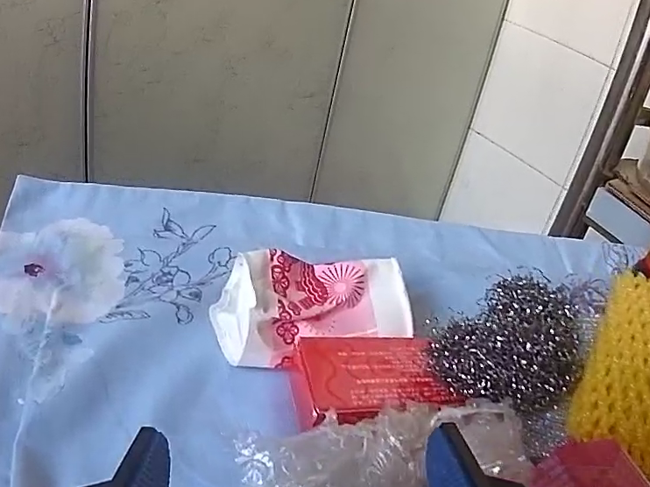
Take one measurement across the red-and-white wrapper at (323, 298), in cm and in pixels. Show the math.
True span: about 9.4 cm
Endpoints: (210, 317), (404, 285)
Span in the image = sqrt((404 - 210)^2 + (317 - 285)^2) = 197 px
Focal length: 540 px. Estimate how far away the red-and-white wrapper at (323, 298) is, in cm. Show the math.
Distance = focal length * true span / span in the image = 540 * 9.4 / 197 = 25.8 cm
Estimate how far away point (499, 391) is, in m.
0.192
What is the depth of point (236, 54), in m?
0.699
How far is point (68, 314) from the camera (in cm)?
24.3
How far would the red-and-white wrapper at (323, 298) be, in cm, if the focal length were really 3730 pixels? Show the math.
Distance = focal length * true span / span in the image = 3730 * 9.4 / 197 = 178.0 cm
